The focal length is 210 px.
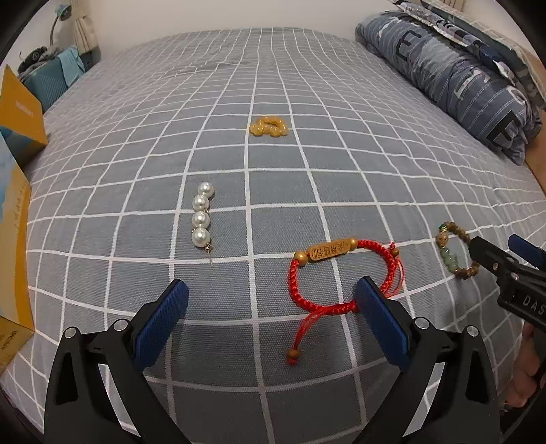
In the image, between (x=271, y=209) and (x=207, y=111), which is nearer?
(x=271, y=209)

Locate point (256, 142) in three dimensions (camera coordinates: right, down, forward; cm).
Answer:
(-1.6, -7.4, 18.7)

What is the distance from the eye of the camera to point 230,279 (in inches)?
4.42

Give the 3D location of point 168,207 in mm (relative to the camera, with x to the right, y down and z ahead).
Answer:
(-75, -11, 137)

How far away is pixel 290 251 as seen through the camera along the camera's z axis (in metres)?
0.124

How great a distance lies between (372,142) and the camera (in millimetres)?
210

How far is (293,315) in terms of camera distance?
0.102 meters

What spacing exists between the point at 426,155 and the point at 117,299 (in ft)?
1.145

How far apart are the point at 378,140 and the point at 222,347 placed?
254 mm

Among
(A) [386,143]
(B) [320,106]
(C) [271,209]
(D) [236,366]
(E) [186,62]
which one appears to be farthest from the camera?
(E) [186,62]

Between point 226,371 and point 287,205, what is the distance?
11.0 centimetres

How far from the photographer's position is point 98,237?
0.389 feet

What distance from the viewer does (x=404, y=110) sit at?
1.048 feet

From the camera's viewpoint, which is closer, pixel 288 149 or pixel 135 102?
pixel 288 149

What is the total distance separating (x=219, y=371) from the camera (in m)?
0.083

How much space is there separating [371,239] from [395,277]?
0.031 m

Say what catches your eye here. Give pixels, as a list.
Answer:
- red cord bracelet (341,270)
- pearl strand (202,215)
- yellow bead bracelet (269,127)
- teal bag (51,78)

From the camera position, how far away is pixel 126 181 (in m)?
0.151
